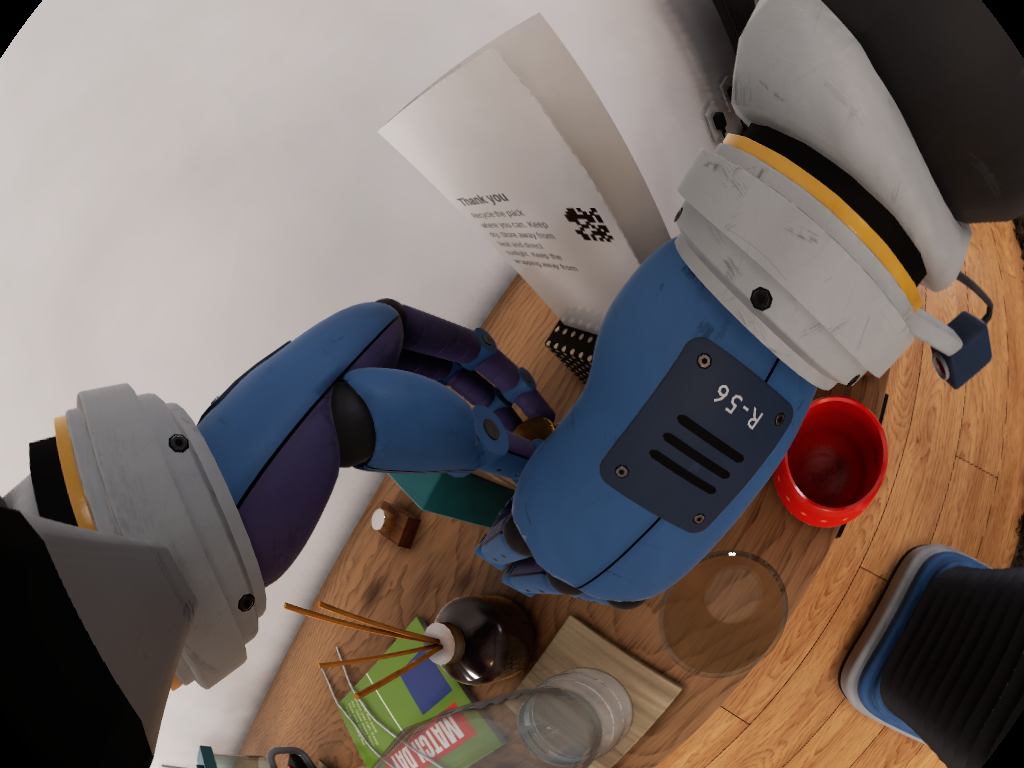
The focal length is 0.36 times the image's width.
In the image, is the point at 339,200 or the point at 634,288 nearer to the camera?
the point at 634,288

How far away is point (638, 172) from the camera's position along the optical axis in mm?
173

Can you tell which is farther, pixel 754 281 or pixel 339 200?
pixel 339 200

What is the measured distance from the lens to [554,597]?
23.9 cm

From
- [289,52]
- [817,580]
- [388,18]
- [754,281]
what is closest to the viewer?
[754,281]

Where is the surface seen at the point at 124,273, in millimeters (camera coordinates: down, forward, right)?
(-98, 180, -342)

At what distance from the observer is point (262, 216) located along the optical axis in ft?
0.833

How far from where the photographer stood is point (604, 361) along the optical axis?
83 mm

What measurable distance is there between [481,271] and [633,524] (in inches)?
15.22

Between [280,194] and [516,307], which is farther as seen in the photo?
[516,307]

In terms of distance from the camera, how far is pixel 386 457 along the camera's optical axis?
3.48 inches

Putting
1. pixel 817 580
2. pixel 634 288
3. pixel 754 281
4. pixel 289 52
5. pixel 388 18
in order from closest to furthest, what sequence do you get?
pixel 754 281 → pixel 634 288 → pixel 289 52 → pixel 388 18 → pixel 817 580

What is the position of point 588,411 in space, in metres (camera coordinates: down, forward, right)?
(0.007, 0.086, 0.018)

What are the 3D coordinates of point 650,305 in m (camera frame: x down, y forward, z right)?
(-0.017, 0.075, 0.030)

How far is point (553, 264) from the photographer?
18.2cm

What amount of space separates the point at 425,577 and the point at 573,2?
0.793 m

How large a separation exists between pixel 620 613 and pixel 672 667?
54mm

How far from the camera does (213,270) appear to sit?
0.241 meters

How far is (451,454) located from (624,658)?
0.650 feet

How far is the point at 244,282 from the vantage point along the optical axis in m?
0.264

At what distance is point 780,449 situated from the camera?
0.072 m

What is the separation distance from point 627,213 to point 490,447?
0.530 ft

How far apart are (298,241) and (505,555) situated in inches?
12.71
